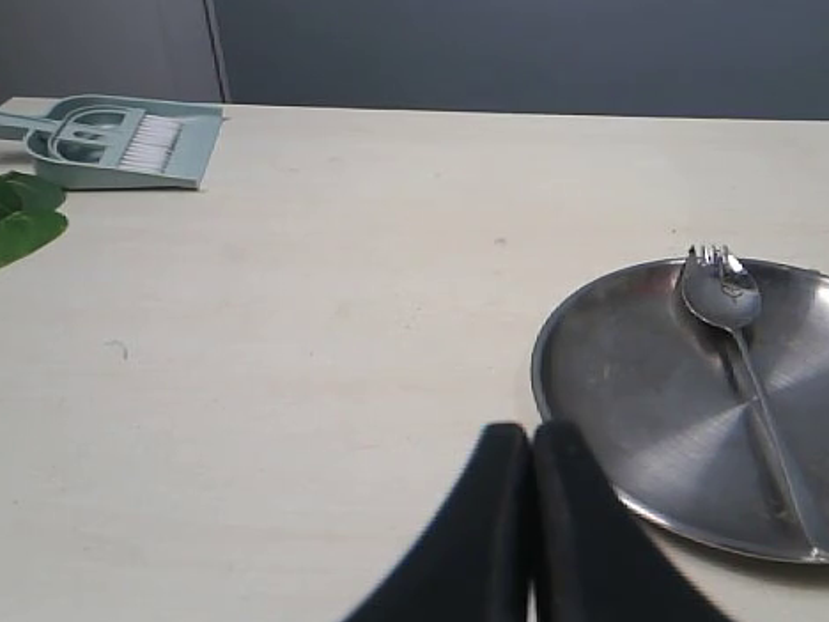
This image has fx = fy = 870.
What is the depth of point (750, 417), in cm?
39.7
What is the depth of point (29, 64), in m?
1.064
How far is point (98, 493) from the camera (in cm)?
35.4
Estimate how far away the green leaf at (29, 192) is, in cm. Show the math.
True span ≈ 3.0 cm
Opposite edges: (12, 187), (60, 203)
Span in pixels = √((60 − 12)² + (203 − 187)²) = 51 px
Depth = focal length × true span / span in pixels = 870 × 3.0 / 51 = 51.2 cm
